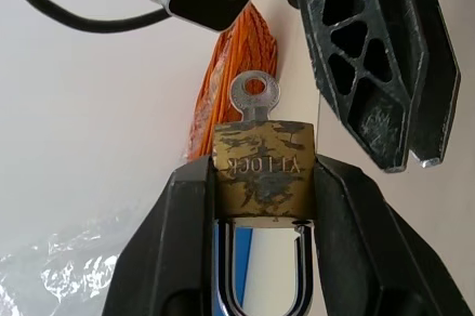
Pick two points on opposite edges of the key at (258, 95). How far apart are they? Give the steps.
True size: about 1.2 cm
Opposite edges: (231, 95), (279, 95)
Size in pixels = 279 - 231 = 48 px
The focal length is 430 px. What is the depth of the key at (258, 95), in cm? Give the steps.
Depth = focal length * true size / size in pixels = 430 * 1.2 / 48 = 10.8 cm
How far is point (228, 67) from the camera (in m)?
0.517
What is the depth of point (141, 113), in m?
0.735
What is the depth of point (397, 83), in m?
0.095
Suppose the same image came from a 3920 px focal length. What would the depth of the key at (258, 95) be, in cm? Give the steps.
Depth = focal length * true size / size in pixels = 3920 * 1.2 / 48 = 98.0 cm
